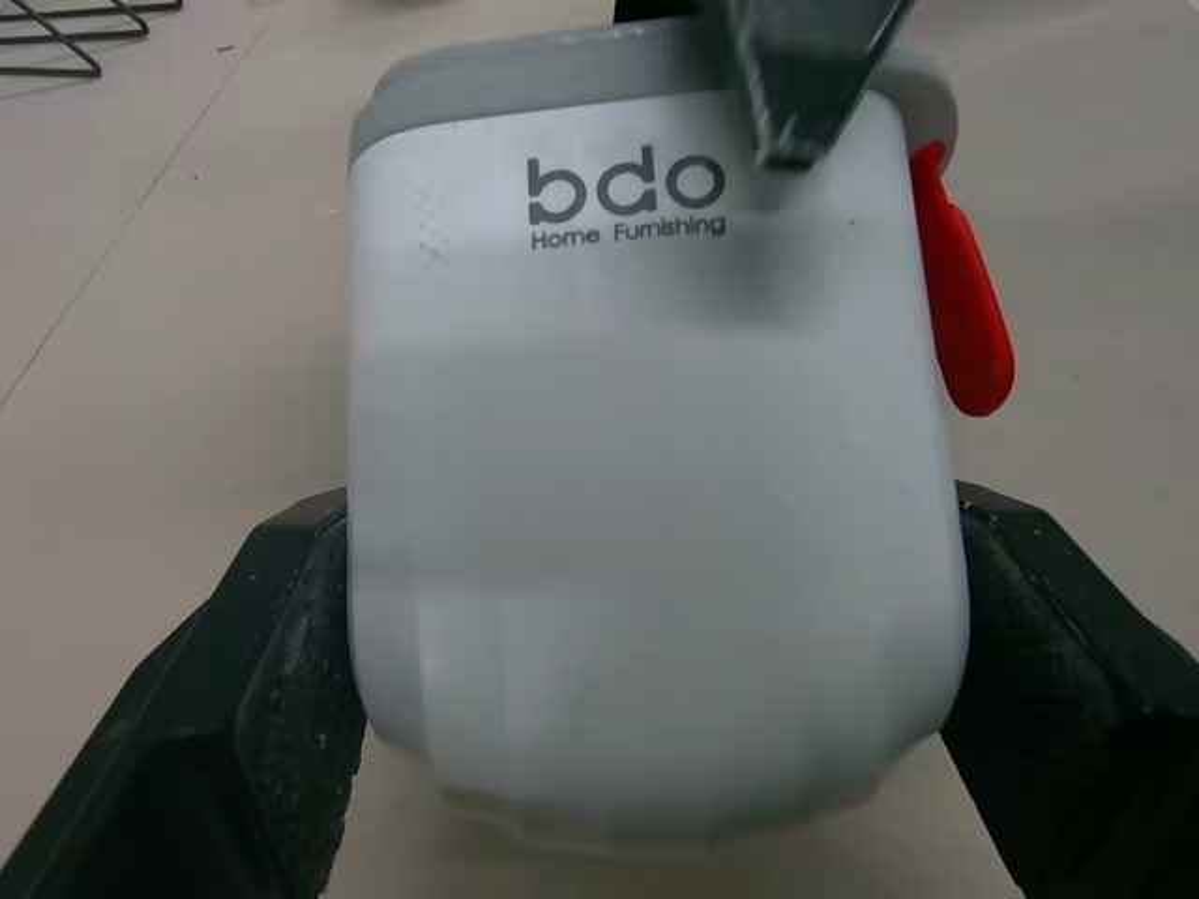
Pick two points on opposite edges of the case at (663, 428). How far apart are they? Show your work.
Physical size ≈ 5.7 cm
Edges: (348, 438), (944, 421)
Size in the image = √((944 - 348)² + (438 - 421)²) = 596 px
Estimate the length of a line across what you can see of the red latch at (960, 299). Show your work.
Physical size ≈ 3.2 cm
Edges: (919, 149), (991, 412)
Size in the image = √((991 - 919)² + (412 - 149)²) = 273 px
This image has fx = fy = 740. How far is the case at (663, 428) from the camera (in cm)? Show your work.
Depth = focal length · physical size / size in the image = 740 · 5.7 / 596 = 7.1 cm
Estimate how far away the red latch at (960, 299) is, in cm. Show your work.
Depth = focal length · physical size / size in the image = 740 · 3.2 / 273 = 8.7 cm
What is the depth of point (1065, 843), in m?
0.062
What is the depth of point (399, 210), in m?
0.076
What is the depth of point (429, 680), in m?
0.067
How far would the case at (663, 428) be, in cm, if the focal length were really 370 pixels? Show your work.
Depth = focal length · physical size / size in the image = 370 · 5.7 / 596 = 3.5 cm
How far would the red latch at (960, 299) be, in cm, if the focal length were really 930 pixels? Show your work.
Depth = focal length · physical size / size in the image = 930 · 3.2 / 273 = 10.9 cm
